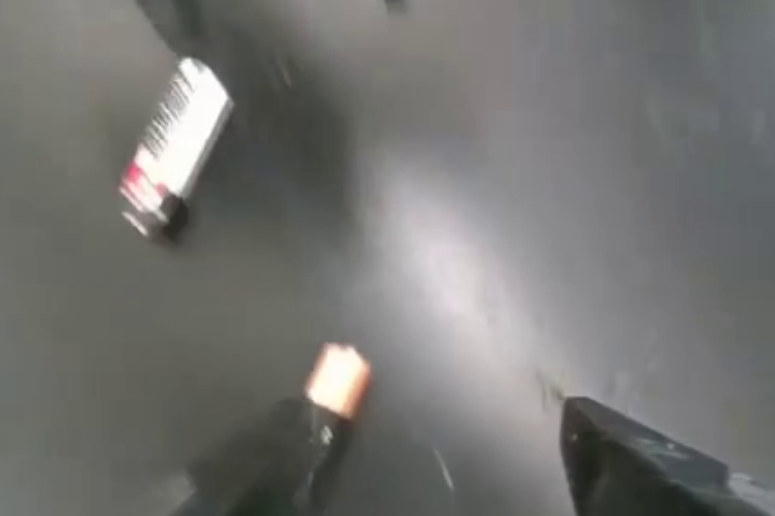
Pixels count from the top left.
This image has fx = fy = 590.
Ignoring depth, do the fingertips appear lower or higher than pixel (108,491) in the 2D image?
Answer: Higher.
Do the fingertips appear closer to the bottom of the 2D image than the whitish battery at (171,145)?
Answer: Yes.
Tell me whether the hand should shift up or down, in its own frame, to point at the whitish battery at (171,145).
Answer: Up.
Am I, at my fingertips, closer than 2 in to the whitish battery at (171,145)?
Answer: No.
